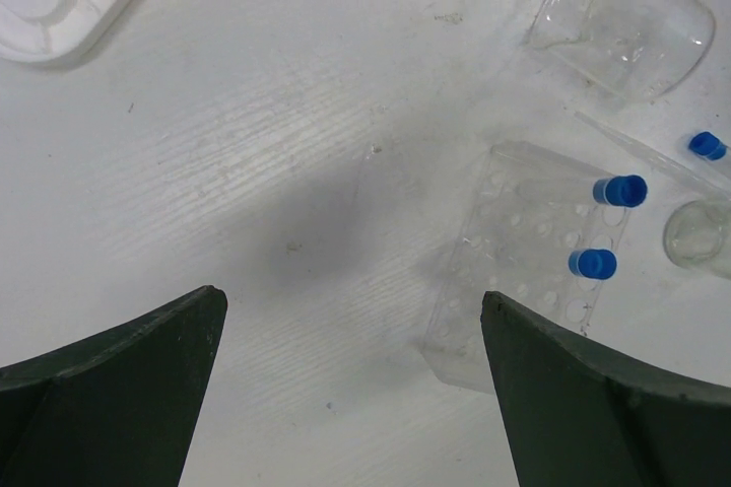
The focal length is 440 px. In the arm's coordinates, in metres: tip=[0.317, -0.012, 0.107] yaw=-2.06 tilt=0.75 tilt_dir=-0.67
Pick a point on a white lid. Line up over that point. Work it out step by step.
White lid: at (35, 30)
Going straight down, the gripper lands at: (330, 252)
Gap right in the picture ≈ -0.139 m
Gap up in the picture ≈ 0.111 m
Picture right, in the arm's axes = (cos(yaw), sin(yaw)) = (cos(-2.06), sin(-2.06)) = (-0.470, -0.883)
Picture up, in the arm's axes = (-sin(yaw), cos(yaw)) = (0.883, -0.470)
Move = gap right × picture right + gap up × picture up = -0.139 × (-0.470, -0.883) + 0.111 × (0.883, -0.470) = (0.163, 0.071) m
Target = tip + move = (0.317, -0.012) + (0.163, 0.071) = (0.480, 0.059) m
Distance to move = √(0.163² + 0.071²) = 0.178 m
Lined up to begin with (within 0.02 m)? 0.178 ≥ 0.02, so no
